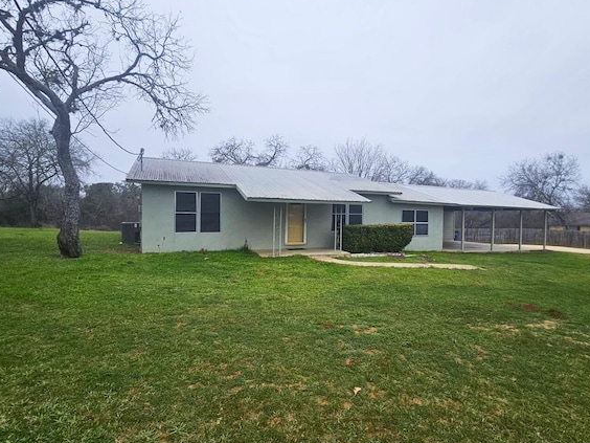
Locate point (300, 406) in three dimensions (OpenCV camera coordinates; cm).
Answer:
(5, 139, 250)

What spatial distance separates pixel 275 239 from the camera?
12318 mm

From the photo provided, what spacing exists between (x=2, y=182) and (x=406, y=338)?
34.0m

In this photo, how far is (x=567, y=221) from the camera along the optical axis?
3261cm

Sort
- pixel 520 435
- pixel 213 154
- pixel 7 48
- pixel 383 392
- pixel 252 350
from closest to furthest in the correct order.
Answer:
1. pixel 520 435
2. pixel 383 392
3. pixel 252 350
4. pixel 7 48
5. pixel 213 154

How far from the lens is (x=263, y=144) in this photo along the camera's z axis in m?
36.1

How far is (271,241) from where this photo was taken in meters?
12.5

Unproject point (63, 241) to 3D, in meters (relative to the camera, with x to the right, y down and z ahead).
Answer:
(-6.34, 0.55, 9.44)

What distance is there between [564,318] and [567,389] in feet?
9.06

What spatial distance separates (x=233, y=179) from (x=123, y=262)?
4857 mm

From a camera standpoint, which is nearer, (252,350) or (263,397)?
(263,397)

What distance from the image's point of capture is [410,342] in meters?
3.79

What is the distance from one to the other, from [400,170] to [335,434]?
38.1 meters

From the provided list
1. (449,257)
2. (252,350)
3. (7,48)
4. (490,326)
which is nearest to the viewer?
(252,350)

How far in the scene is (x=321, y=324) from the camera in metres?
4.45

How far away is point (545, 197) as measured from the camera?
3466 centimetres

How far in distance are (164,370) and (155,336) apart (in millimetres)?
914

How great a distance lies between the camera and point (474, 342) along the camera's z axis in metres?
3.83

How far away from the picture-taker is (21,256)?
9281 mm

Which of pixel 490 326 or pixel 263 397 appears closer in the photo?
pixel 263 397

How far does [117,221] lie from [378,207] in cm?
2581

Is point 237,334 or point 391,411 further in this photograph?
point 237,334

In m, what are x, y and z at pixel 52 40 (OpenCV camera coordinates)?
(-7.45, -5.59, 10.60)
